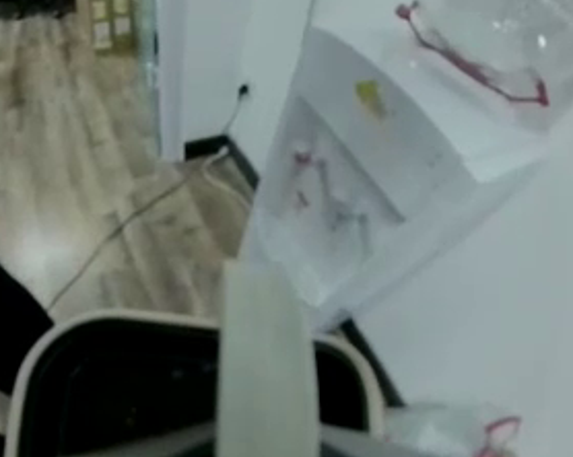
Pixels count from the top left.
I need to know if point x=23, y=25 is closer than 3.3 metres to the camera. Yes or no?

yes

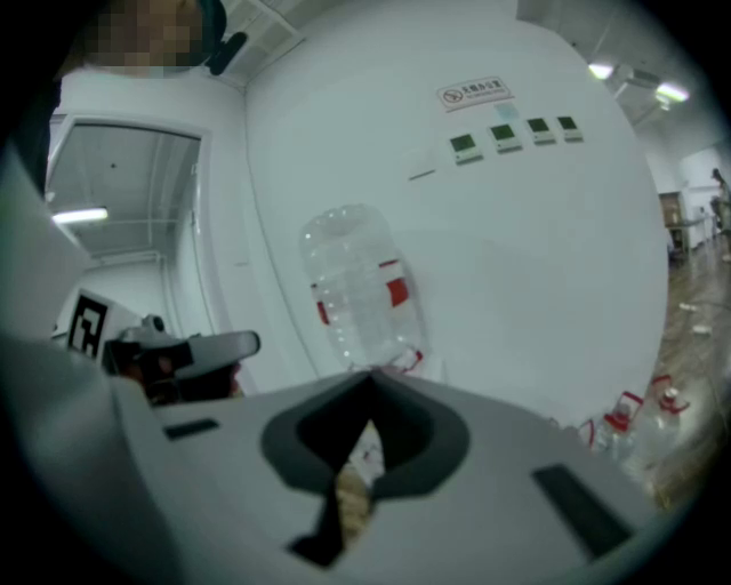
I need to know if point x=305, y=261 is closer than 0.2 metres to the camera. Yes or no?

no

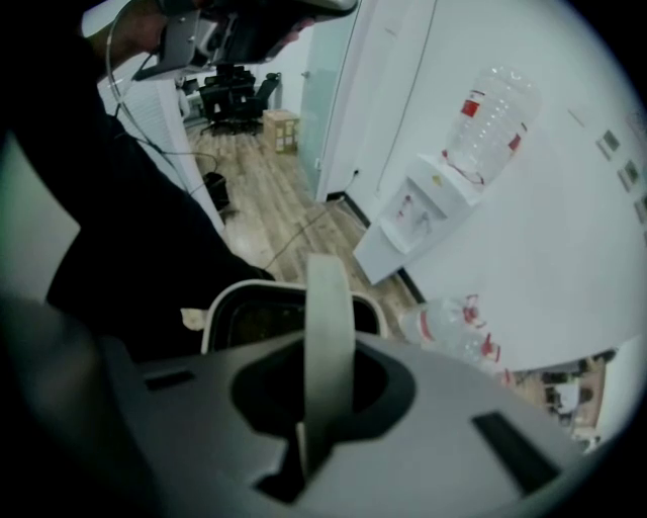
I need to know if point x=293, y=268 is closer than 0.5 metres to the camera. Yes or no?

no

